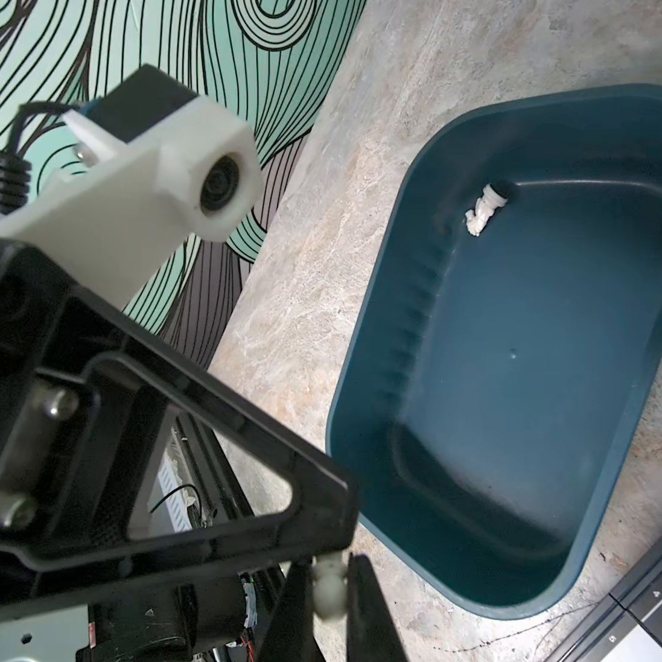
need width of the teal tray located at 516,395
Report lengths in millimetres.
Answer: Roughly 166 millimetres.
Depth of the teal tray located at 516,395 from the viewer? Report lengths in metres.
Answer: Approximately 0.259 metres.
